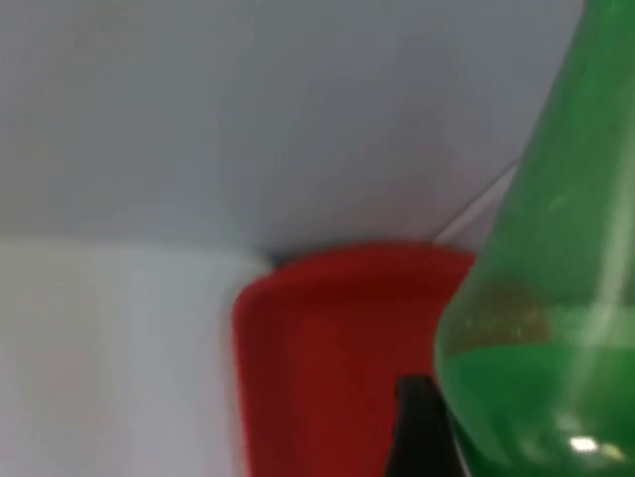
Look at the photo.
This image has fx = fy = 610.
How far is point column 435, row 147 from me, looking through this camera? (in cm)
32.5 cm

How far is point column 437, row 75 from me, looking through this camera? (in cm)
27.0 cm

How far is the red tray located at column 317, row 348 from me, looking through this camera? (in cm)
40.2 cm

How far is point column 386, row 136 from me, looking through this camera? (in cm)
30.9 cm

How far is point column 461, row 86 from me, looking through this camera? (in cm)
28.0 cm

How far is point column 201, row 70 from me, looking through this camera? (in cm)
24.6 cm

